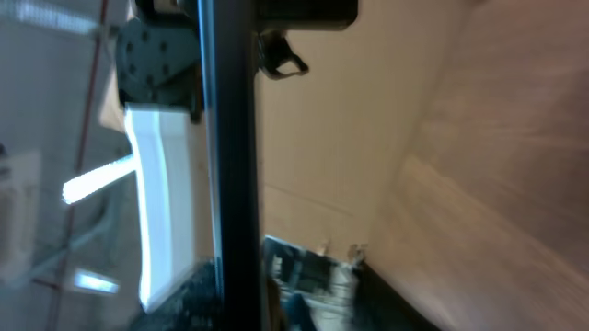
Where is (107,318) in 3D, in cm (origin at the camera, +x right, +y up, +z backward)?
(-266.4, -223.1, -426.4)

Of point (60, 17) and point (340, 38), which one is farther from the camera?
point (60, 17)

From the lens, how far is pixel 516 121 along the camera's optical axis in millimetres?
451

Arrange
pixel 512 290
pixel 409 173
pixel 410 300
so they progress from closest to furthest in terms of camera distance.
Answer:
1. pixel 512 290
2. pixel 410 300
3. pixel 409 173

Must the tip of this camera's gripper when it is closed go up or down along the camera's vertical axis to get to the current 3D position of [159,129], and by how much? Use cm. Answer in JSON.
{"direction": "up", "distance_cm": 6.1}

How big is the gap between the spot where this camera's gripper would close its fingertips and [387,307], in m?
0.037

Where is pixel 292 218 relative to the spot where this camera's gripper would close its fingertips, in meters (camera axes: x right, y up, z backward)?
(0.001, -0.130, -0.814)

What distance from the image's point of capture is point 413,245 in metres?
0.613

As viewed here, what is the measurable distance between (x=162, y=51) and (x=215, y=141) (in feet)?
0.576

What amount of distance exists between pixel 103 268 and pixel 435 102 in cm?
471.7

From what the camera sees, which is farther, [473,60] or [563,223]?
[473,60]

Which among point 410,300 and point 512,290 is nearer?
point 512,290

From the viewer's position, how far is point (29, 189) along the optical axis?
3.015 metres

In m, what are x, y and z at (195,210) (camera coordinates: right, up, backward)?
(-0.079, -0.038, -0.243)

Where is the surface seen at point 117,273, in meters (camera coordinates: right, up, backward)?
(-2.428, -1.524, -4.120)

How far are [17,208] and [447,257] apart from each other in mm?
3887

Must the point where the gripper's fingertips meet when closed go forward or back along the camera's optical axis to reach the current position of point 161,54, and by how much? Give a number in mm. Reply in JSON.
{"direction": "forward", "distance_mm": 109}

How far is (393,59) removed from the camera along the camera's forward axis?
2.566ft

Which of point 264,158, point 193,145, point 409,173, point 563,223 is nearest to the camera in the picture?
point 193,145

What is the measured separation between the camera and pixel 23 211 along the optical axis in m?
2.984

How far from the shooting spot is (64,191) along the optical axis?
3.464m

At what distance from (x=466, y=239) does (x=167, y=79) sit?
476 mm

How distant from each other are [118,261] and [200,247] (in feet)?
15.285

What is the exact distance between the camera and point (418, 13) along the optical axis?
0.752m

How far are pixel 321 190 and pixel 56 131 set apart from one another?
369.8cm

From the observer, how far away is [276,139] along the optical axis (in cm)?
84.3

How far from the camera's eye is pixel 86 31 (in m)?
3.125
